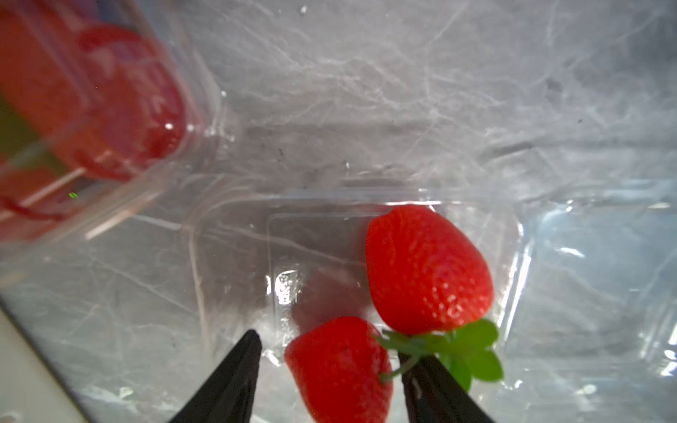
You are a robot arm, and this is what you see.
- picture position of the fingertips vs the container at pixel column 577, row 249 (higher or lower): lower
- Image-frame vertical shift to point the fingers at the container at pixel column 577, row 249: up
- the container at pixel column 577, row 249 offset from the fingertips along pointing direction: 2.7 cm
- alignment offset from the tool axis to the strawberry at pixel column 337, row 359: right by 0.2 cm, down by 0.1 cm
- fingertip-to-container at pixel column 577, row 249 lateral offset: right by 11.3 cm
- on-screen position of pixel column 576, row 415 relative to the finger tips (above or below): below
